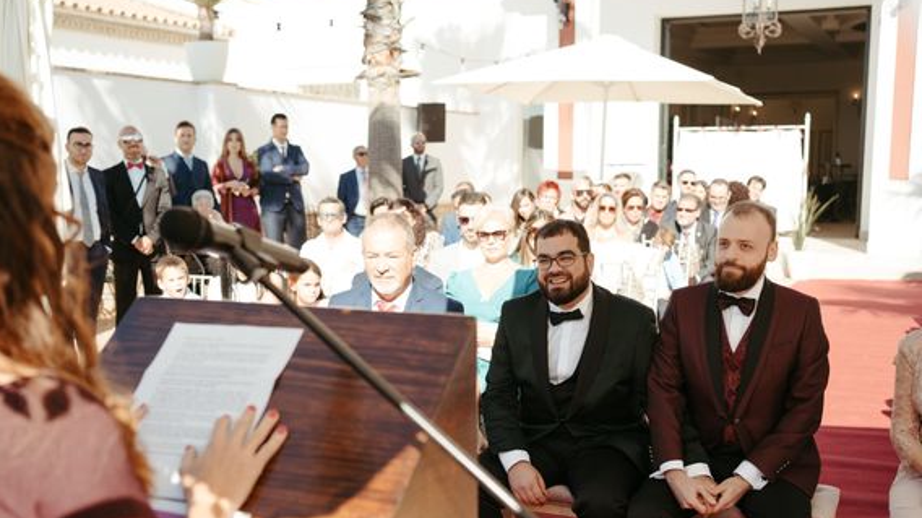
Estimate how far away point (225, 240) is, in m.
1.689
